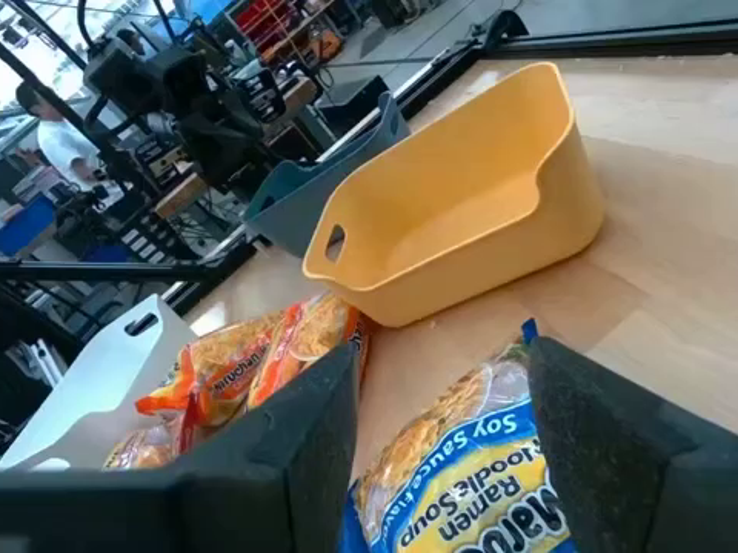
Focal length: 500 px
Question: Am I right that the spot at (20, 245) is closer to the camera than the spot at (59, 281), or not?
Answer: No

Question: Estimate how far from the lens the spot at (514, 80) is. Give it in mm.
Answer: 371 mm

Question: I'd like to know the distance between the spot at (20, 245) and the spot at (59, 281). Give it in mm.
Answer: 2458 mm

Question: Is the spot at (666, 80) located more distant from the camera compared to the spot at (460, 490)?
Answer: Yes

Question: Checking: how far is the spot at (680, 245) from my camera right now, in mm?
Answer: 264 mm

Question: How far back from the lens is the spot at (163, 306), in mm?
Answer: 562 mm

